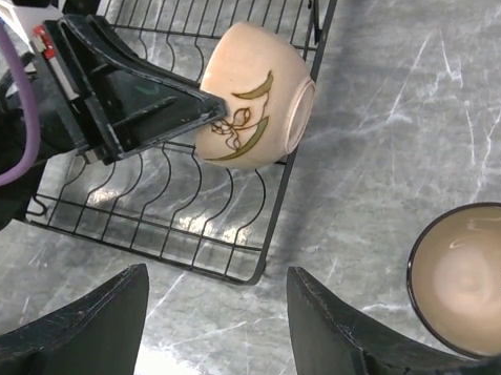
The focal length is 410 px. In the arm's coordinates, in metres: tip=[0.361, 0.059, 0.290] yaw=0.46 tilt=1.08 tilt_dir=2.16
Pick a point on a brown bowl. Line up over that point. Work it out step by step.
Brown bowl: at (481, 277)
Spot straight below the gripper: (292, 292)
Error right in the image: about 0.171 m
Error up in the image: about 0.012 m
Image right, in the arm's axes = (cos(yaw), sin(yaw)) = (cos(0.46), sin(0.46)) = (0.896, 0.444)
Image up, in the arm's axes = (-sin(yaw), cos(yaw)) = (-0.444, 0.896)
Move = error right * image right + error up * image up = 0.171 * (0.896, 0.444) + 0.012 * (-0.444, 0.896) = (0.148, 0.087) m
Goal = tip + move = (0.361, 0.059) + (0.148, 0.087) = (0.509, 0.146) m
Length of the move = sqrt(0.148^2 + 0.087^2) = 0.172 m
Already lined up (within 0.02 m)? 0.172 >= 0.02, so no
